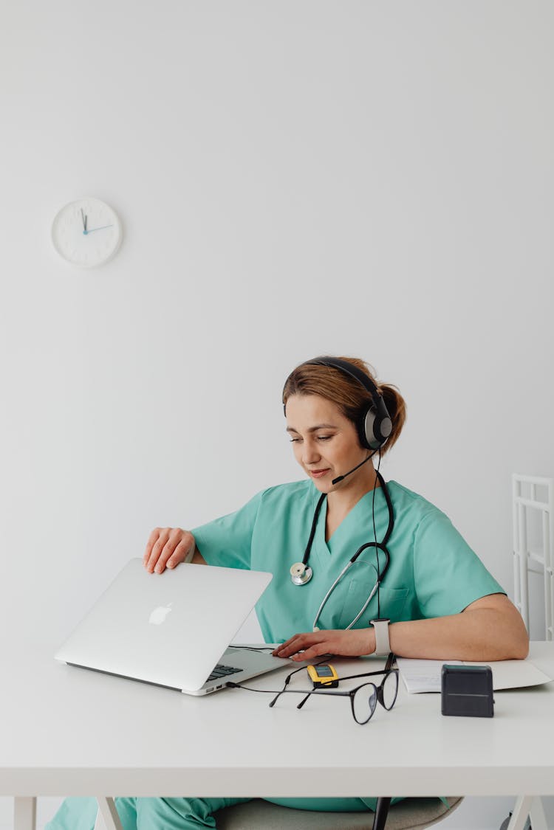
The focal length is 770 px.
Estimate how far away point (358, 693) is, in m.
0.93
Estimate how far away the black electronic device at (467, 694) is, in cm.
87.0
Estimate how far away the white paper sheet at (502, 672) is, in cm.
100.6
